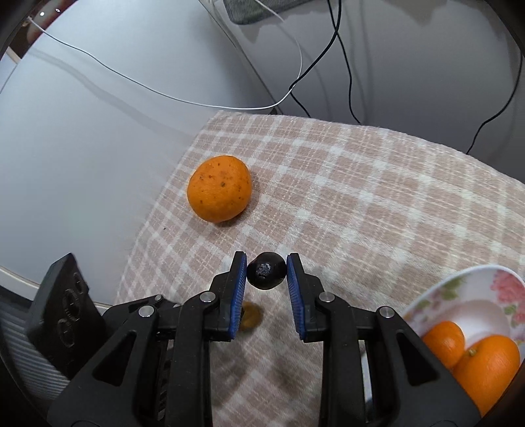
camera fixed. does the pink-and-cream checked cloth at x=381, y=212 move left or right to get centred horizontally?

left

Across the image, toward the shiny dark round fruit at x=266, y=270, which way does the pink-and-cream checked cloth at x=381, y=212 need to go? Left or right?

left

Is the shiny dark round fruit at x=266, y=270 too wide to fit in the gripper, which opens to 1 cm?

yep

